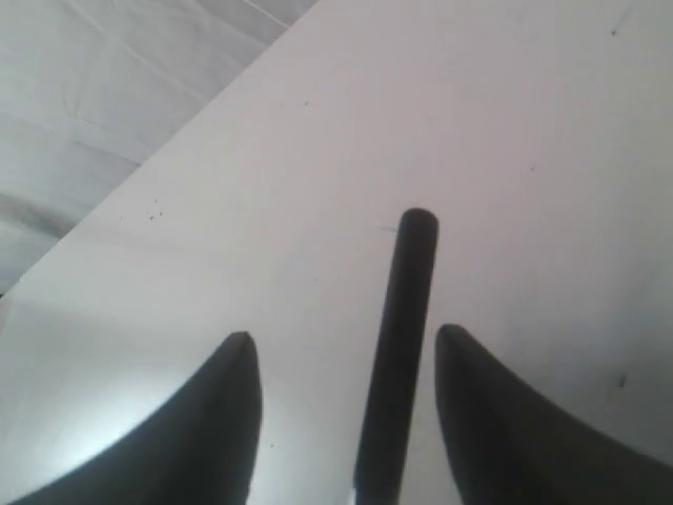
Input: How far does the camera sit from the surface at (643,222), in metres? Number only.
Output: 0.115
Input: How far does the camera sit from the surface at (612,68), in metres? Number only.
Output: 0.133
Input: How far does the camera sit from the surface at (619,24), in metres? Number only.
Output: 0.136
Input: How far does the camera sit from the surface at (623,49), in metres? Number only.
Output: 0.133
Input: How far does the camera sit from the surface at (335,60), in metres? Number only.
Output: 0.255
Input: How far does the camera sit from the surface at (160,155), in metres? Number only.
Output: 0.479
